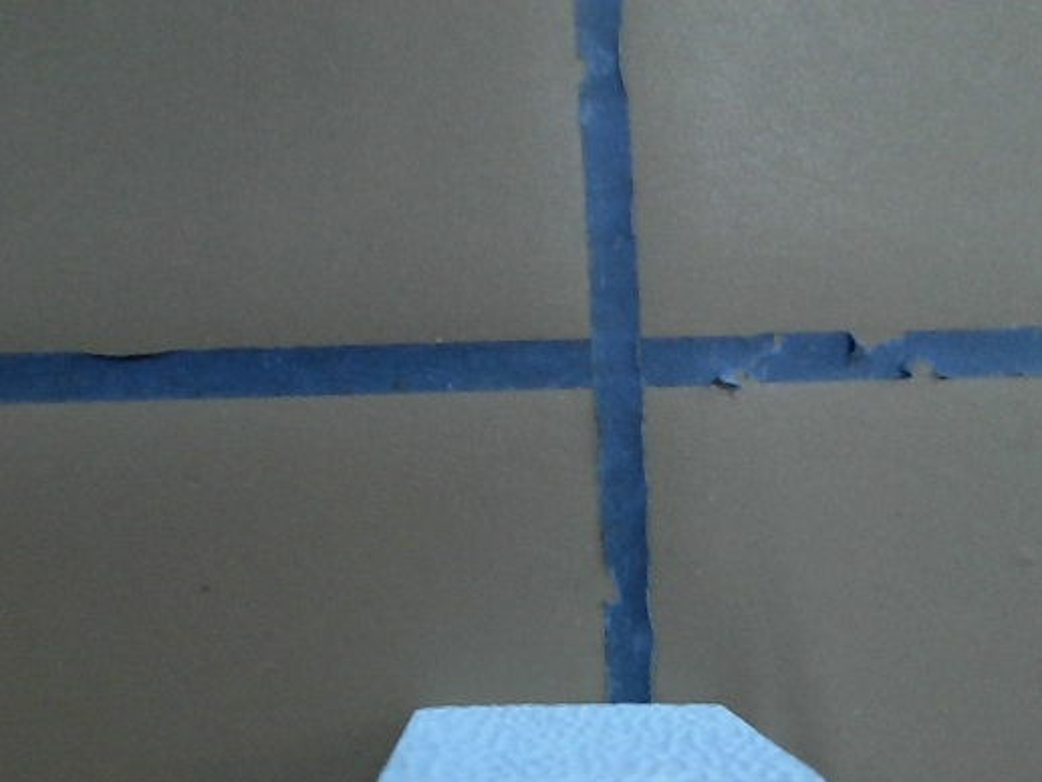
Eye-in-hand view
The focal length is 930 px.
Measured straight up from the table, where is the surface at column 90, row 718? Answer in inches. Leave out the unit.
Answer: 0.0
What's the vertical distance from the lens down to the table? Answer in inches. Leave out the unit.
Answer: 7.2
